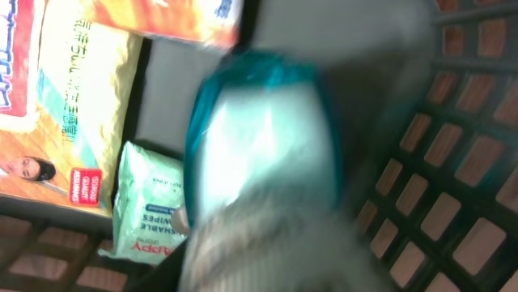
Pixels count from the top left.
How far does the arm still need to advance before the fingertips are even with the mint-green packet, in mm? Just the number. 71
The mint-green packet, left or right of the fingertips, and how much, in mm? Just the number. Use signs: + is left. +73
